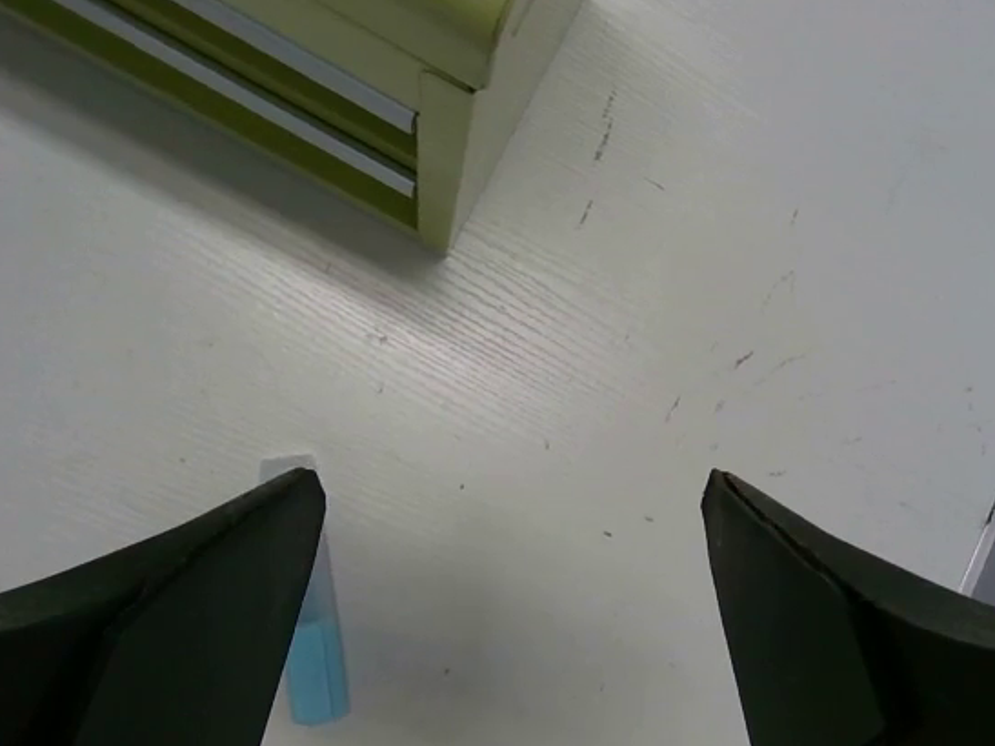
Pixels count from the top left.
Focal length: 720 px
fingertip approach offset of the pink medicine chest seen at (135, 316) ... No pink medicine chest visible.
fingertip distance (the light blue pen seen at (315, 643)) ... 20.1 centimetres.
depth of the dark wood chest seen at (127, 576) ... Dark wood chest not found.
